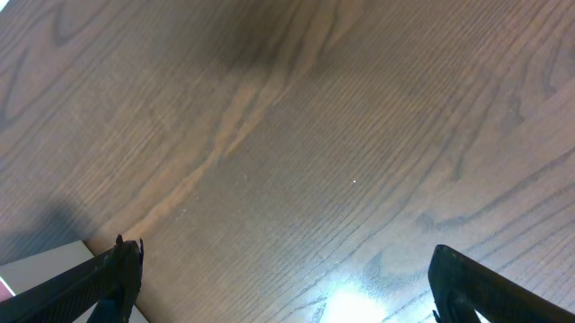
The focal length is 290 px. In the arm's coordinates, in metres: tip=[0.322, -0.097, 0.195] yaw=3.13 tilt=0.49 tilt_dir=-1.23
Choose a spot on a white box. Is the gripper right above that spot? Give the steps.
White box: pixel (36, 270)
Going straight down, the gripper lands at: (322, 200)
Offset right in the picture ≈ -0.275 m
Offset up in the picture ≈ -0.068 m
Picture right, in the arm's axes = (cos(yaw), sin(yaw)) = (cos(3.13), sin(3.13)) = (-1.000, 0.012)
Picture up, in the arm's axes = (-sin(yaw), cos(yaw)) = (-0.012, -1.000)
Move = offset right × picture right + offset up × picture up = -0.275 × (-1.000, 0.012) + (-0.068) × (-0.012, -1.000) = (0.276, 0.065) m
Goal = tip + move = (0.322, -0.097) + (0.276, 0.065) = (0.598, -0.032) m
Distance to move = √(0.276² + 0.065²) = 0.284 m
Lined up (within 0.02 m)? 0.284 ≥ 0.02, so no
